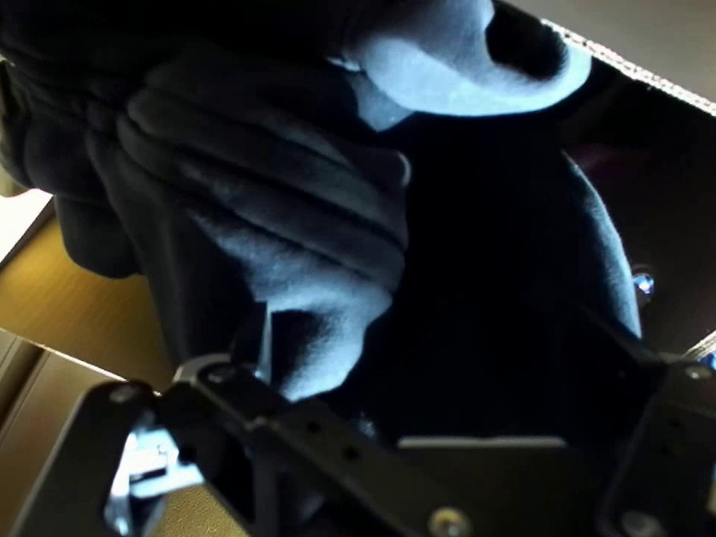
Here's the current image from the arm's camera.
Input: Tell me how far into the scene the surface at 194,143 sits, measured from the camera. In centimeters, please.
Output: 16.5cm.
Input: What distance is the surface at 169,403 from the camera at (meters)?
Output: 0.111m.
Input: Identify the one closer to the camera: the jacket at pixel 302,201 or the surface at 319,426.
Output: The surface at 319,426.
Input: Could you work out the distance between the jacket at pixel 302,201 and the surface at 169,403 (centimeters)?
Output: 7.9cm.
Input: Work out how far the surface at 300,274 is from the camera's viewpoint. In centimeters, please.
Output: 16.9cm.
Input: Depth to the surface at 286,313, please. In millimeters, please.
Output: 174mm.
